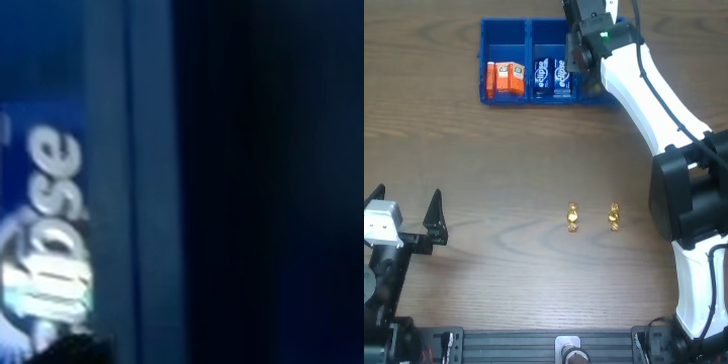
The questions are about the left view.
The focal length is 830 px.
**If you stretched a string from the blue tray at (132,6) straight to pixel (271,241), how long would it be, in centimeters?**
approx. 9.0 cm

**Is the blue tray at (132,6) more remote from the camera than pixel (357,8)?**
no

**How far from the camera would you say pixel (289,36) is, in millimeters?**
approx. 207 mm

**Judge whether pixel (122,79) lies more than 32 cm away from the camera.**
no

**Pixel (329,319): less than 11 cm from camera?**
no

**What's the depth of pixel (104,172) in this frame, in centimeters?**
approx. 13.3 cm

